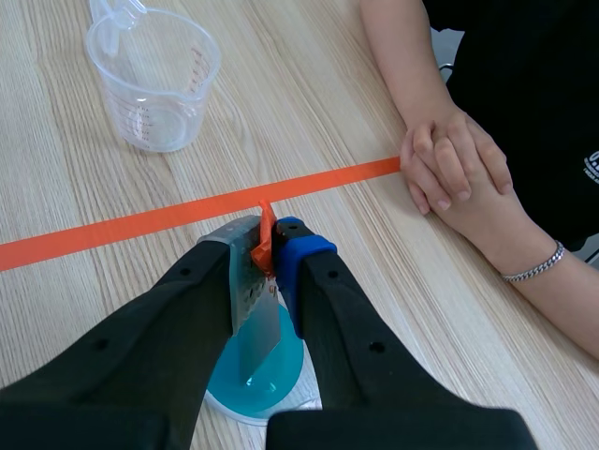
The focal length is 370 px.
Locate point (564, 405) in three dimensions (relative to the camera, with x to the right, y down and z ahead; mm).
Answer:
(256, 180, 356)

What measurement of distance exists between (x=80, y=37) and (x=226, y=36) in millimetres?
155

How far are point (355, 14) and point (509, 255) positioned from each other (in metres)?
0.414

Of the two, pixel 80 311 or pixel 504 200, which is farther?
pixel 504 200

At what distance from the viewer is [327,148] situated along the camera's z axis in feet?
1.333

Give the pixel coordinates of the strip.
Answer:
(255, 309)

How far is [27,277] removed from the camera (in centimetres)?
25.1

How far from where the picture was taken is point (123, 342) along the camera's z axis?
6.3 cm

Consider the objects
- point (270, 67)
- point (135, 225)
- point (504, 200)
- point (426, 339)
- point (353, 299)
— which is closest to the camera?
point (353, 299)

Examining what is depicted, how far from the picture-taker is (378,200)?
397 millimetres

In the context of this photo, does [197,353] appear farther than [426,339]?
No

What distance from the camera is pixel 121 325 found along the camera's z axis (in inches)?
2.66

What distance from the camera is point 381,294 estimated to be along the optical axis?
34.3 centimetres

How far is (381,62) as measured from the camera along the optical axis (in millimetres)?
494

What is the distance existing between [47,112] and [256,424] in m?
0.307

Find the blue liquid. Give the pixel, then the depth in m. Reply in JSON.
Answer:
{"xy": [257, 374], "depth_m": 0.249}

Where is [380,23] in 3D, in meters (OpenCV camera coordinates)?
(0.103, -0.271, 0.496)

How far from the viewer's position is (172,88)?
0.352 meters

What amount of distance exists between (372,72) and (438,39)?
27.2 centimetres
